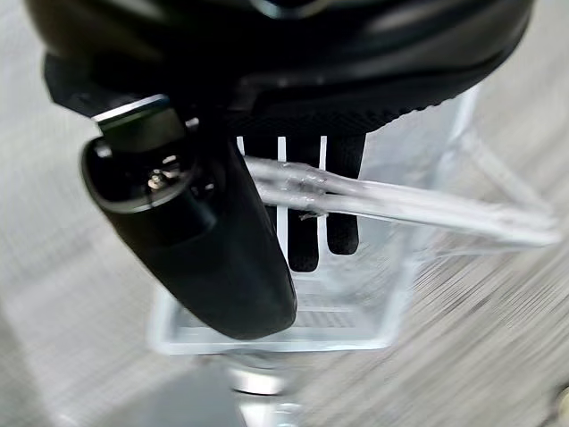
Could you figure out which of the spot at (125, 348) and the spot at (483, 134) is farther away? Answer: The spot at (483, 134).
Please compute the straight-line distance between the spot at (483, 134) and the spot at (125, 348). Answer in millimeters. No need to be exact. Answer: 977 mm.
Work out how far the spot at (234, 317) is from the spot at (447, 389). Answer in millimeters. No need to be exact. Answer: 702 mm.
